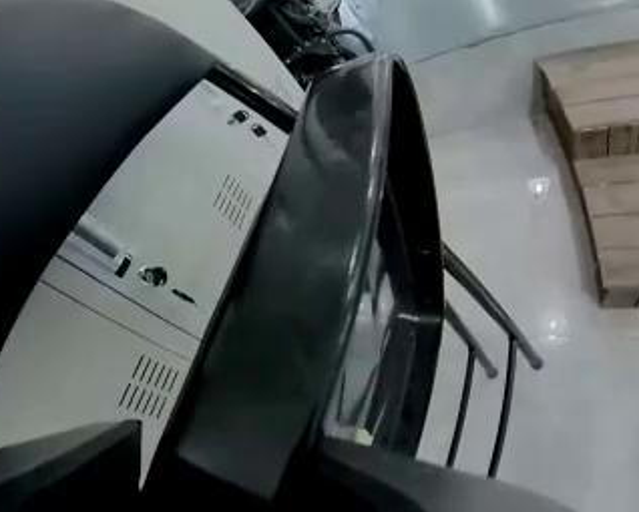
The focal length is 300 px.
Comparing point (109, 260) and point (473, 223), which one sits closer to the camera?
point (109, 260)

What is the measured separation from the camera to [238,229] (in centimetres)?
43.9

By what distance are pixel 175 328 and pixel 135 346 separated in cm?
5.8

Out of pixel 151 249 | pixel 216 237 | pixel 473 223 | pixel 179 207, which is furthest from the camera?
pixel 473 223

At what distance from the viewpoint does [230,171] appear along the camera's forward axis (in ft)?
1.431

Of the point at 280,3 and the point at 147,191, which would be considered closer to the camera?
the point at 147,191

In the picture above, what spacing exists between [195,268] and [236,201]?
12.8 centimetres

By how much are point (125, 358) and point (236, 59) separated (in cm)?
51.9

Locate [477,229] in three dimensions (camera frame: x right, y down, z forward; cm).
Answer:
(45.3, -7.6, 89.7)

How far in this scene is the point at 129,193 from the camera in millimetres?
294

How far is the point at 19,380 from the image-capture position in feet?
0.557

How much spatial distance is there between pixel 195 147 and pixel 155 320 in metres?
0.243

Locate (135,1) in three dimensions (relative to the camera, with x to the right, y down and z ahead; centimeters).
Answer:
(-22.5, -38.2, 31.5)

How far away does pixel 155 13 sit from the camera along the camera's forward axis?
0.344m

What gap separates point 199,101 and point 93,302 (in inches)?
12.78

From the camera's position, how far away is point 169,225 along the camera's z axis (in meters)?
0.338

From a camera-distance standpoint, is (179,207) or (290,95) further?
(290,95)

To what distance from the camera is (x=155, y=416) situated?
0.963 feet

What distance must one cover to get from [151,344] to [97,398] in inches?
3.47

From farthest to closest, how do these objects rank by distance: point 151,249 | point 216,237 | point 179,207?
point 216,237 → point 179,207 → point 151,249

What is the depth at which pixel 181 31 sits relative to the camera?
0.383m

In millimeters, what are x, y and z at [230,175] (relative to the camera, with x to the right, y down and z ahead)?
(-127, -122, 435)

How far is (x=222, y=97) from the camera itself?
441mm
